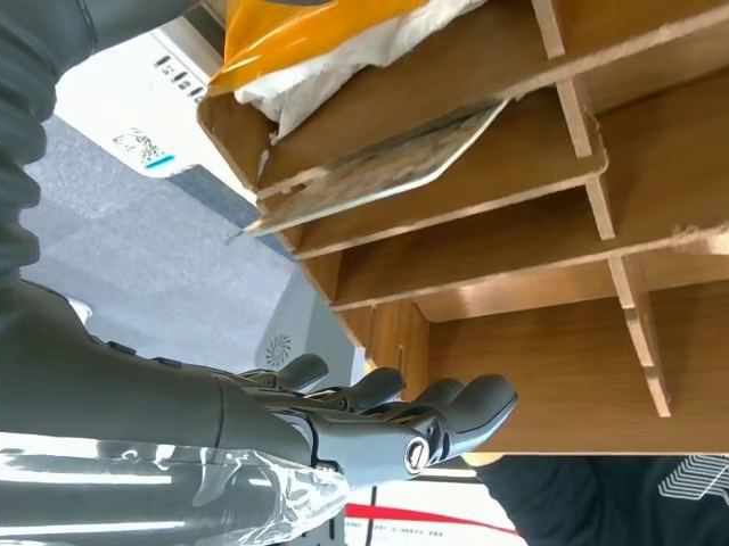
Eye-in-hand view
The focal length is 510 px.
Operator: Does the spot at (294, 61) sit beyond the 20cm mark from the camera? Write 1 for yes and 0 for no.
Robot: 0
